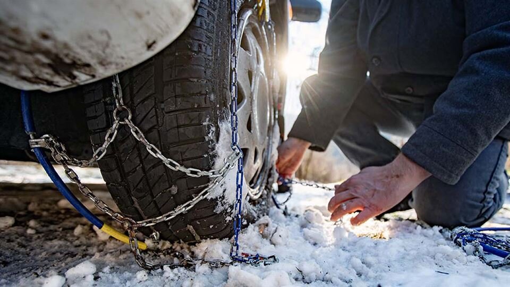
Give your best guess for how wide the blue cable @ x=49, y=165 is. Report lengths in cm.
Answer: 1.2
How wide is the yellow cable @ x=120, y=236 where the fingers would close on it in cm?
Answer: 1.1
